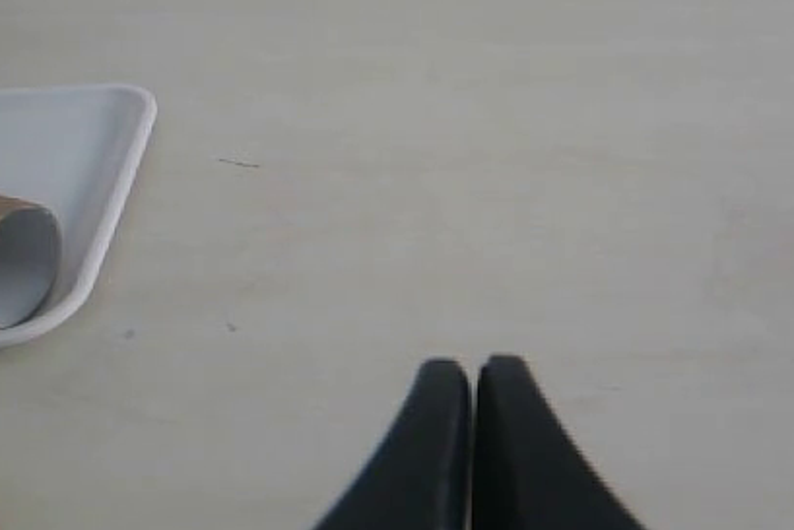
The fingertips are 0.17 m off the table.
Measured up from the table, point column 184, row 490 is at 0.00 m.
